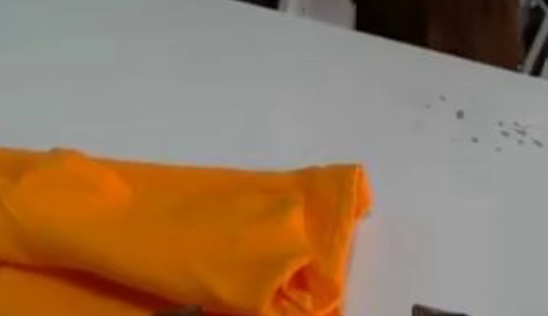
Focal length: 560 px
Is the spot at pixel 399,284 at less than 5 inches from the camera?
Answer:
no
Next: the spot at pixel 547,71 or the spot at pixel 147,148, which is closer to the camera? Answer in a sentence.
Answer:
The spot at pixel 147,148 is in front.
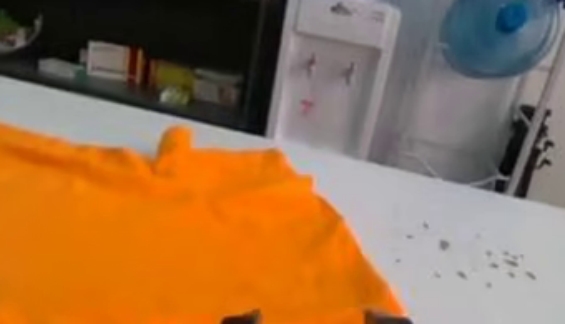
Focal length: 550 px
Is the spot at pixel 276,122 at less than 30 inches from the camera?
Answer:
no
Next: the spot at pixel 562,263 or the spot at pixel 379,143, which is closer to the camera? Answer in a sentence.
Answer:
The spot at pixel 562,263 is in front.
